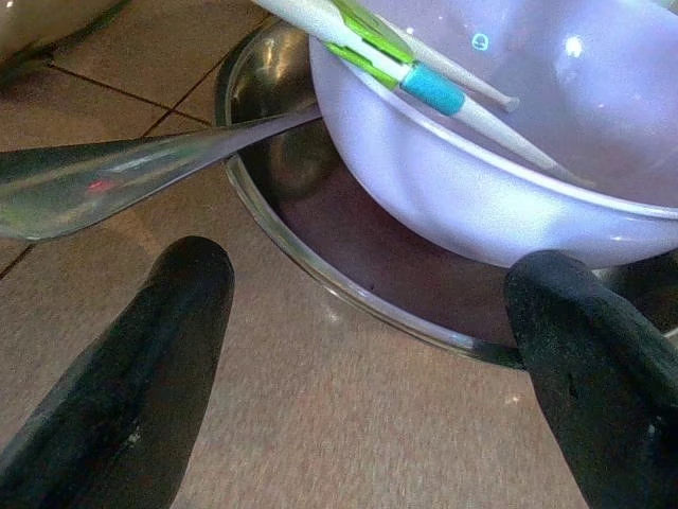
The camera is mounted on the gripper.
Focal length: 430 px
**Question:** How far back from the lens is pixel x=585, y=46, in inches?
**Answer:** 6.5 in

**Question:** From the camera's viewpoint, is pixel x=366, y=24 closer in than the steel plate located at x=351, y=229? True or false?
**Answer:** true

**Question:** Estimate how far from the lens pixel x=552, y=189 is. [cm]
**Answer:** 8.4 cm

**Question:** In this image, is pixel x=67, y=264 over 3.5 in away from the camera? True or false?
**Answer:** true

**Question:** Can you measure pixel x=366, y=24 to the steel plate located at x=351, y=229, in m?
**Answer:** 0.078 m

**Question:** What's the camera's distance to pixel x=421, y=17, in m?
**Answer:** 0.168 m

